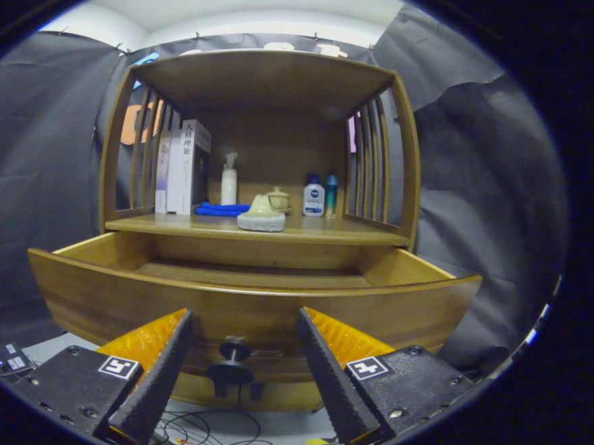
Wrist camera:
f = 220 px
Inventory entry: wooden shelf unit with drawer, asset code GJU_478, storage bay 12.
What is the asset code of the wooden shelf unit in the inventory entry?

The asset code of the wooden shelf unit is GJU_478.

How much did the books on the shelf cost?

I can't tell what the books cost from this photo.

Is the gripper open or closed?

It is open.

What distance separates the point at [426, 206] from the camera?

882 mm

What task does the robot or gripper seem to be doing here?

It seems to be opening or closing the drawer of a wooden cabinet.

The countertop near [338, 234] or the curved wooden drawer near [243, 298], which one's closer?

the curved wooden drawer

Of the white pump bottle near [230, 181] and the blue cloth near [220, 209], which has the smaller depth?

the blue cloth

